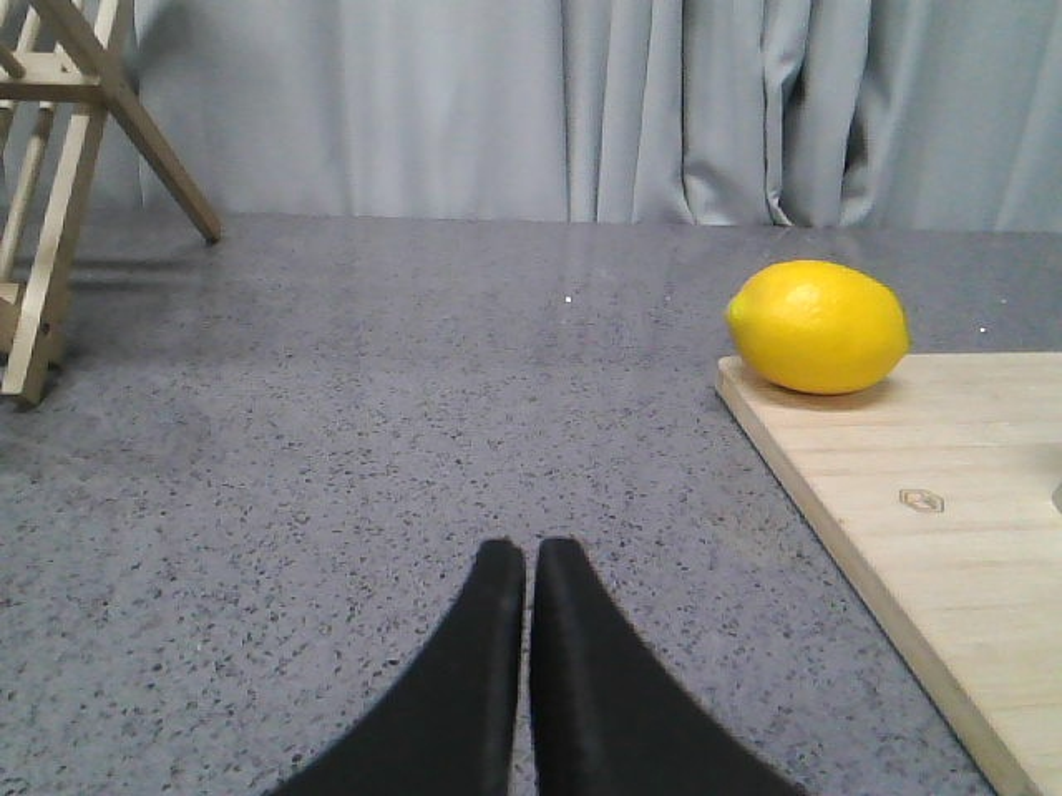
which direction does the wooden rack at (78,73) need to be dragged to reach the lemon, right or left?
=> right
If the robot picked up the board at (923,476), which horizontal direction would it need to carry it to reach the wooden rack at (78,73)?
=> left
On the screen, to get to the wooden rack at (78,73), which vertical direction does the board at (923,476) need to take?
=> up
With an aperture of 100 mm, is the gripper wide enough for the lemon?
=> yes
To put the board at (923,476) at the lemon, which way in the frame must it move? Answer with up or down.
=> up
